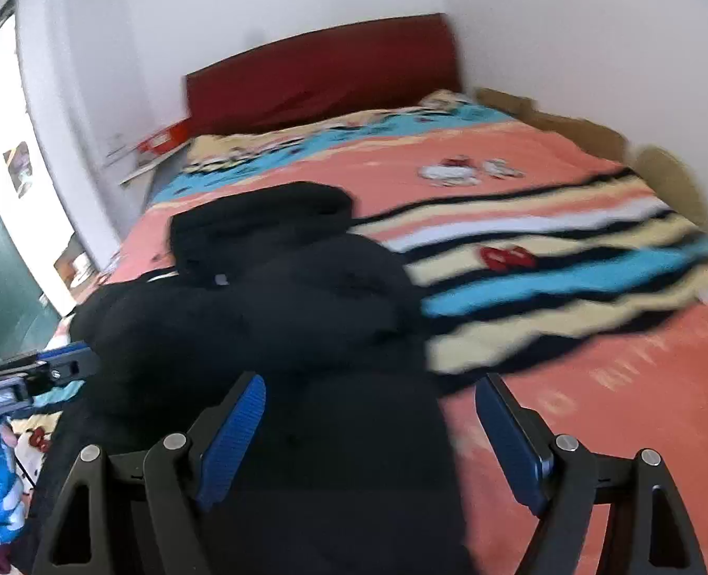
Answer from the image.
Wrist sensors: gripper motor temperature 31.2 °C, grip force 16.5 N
Depth estimate for the jacket at (269, 310), please. Give it in m. Just the number.
0.283

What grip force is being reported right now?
The reported grip force is 16.5 N.

which one closer to camera, point (317, 213) or point (471, 176)?
point (317, 213)

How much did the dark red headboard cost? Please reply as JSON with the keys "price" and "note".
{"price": null, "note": "The photo can't show what the headboard cost."}

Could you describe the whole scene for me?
This is a bedroom with white walls and a bed that has a dark red headboard. The bed is covered with a colorful blanket of pink, blue, cream and black stripes, and a black garment is spread out on it. Two dark gripper fingers reach in from the bottom, and part of another mechanical device shows at the left edge.

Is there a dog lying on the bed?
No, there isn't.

